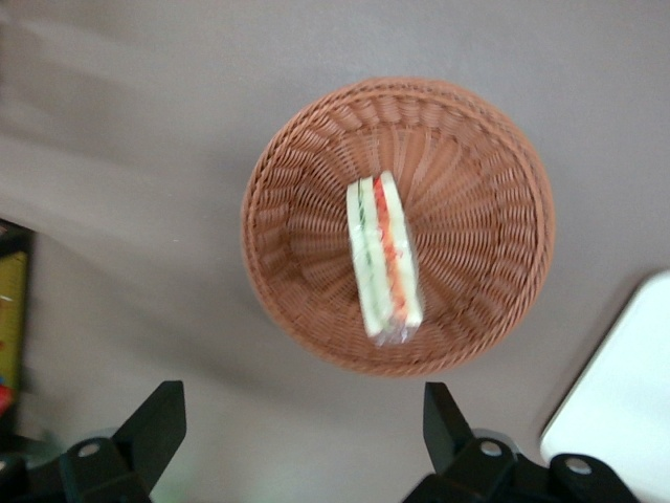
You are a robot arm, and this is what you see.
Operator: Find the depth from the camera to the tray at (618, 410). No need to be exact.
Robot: Depth: 47 centimetres.
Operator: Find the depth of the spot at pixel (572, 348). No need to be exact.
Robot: Depth: 46 centimetres.
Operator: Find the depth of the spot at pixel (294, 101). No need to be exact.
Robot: Depth: 40 centimetres.
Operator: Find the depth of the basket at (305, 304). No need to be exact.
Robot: Depth: 45 centimetres.
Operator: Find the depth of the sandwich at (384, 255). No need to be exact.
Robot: Depth: 35 centimetres.
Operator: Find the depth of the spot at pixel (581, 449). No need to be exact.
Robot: Depth: 49 centimetres.
